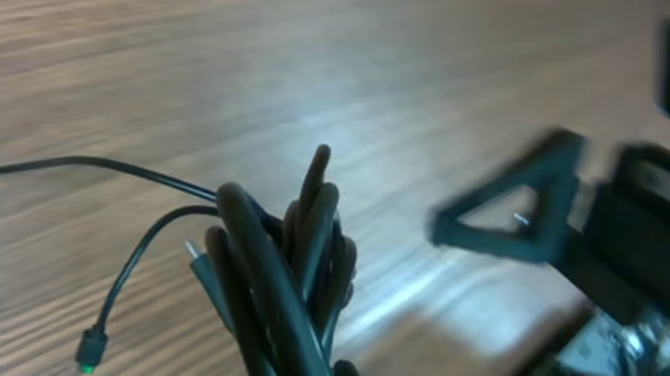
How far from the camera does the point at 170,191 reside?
283 millimetres

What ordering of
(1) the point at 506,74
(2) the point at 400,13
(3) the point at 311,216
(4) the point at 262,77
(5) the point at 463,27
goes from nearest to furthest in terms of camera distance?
(3) the point at 311,216 → (4) the point at 262,77 → (2) the point at 400,13 → (5) the point at 463,27 → (1) the point at 506,74

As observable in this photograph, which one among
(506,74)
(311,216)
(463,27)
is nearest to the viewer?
(311,216)

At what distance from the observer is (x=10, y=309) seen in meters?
0.232

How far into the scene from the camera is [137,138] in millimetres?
275

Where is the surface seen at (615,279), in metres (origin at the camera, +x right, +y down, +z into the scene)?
(0.120, 0.040, 0.222)

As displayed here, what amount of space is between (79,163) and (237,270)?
218mm

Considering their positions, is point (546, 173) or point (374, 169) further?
point (374, 169)

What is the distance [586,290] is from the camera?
236mm

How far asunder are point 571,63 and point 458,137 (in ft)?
0.647

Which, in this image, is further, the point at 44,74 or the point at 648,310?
the point at 44,74

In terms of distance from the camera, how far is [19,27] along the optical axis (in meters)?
0.247

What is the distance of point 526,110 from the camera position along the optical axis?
1.590ft

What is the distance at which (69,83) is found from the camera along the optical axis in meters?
0.257

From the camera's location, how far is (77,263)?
251mm

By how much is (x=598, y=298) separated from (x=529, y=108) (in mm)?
294

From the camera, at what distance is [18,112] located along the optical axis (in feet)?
0.795

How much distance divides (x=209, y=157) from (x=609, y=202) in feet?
0.688

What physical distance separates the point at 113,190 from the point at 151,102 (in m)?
0.054

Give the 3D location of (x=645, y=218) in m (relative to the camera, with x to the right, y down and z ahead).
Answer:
(0.130, 0.013, 0.219)

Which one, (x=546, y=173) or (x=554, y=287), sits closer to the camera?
(x=546, y=173)

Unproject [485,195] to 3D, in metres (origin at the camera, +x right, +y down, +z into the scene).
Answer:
(0.063, 0.003, 0.218)

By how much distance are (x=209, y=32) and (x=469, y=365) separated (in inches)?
12.58
